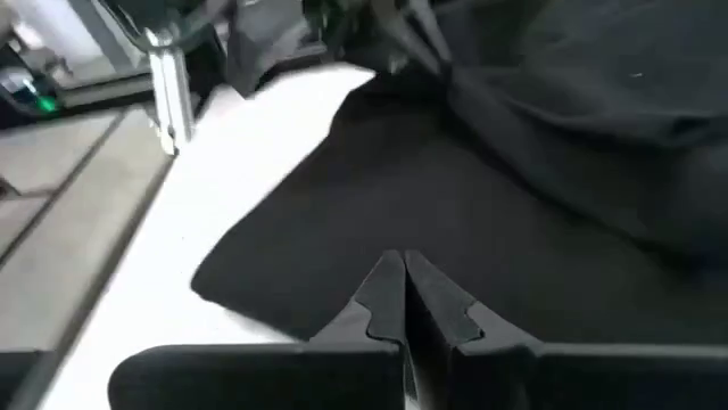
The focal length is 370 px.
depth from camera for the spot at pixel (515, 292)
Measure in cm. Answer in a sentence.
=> The spot at pixel (515, 292) is at a depth of 15.5 centimetres.
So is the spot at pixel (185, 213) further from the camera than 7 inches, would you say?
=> yes
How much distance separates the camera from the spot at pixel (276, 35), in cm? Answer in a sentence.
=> From the lens, the spot at pixel (276, 35) is about 17.4 centimetres away.
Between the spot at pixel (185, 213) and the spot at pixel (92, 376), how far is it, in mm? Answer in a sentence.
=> A string stretched from the spot at pixel (92, 376) to the spot at pixel (185, 213) would measure 117 millimetres.
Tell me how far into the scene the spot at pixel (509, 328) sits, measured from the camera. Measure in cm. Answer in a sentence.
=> Seen from the camera, the spot at pixel (509, 328) lies at a depth of 6.3 centimetres.
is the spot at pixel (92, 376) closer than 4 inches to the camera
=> no
